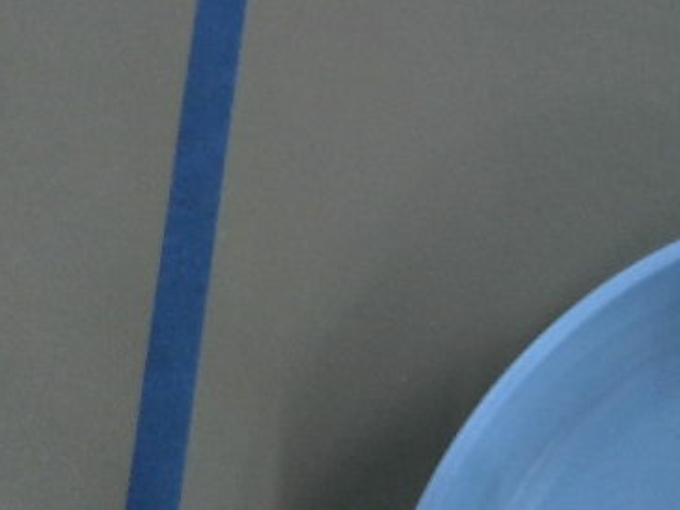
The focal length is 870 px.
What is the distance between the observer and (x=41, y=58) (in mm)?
172

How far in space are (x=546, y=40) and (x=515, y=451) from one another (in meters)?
0.09

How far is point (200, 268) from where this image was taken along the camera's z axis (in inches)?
6.85

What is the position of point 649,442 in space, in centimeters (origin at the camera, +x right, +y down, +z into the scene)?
(6.3, 3.8, 17.6)

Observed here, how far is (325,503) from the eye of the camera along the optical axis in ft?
0.57

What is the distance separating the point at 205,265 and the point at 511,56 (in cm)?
7.8

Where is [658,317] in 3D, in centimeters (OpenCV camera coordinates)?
(6.2, 1.2, 16.7)

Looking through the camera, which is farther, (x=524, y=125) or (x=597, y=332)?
(x=524, y=125)

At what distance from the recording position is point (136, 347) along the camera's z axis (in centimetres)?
17.2

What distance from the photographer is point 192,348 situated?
6.82 inches

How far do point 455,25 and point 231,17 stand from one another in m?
0.05

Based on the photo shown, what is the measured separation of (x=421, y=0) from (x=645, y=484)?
0.11 meters

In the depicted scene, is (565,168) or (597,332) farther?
(565,168)

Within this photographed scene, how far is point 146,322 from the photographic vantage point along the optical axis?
0.566 ft

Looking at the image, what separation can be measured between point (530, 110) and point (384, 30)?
36 millimetres

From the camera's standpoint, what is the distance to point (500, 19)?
0.18 m

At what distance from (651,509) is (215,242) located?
103 millimetres

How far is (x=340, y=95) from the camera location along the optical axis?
17.9 cm

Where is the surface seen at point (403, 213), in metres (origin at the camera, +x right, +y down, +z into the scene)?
(0.013, -0.009, 0.179)

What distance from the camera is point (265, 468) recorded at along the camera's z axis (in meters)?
0.17
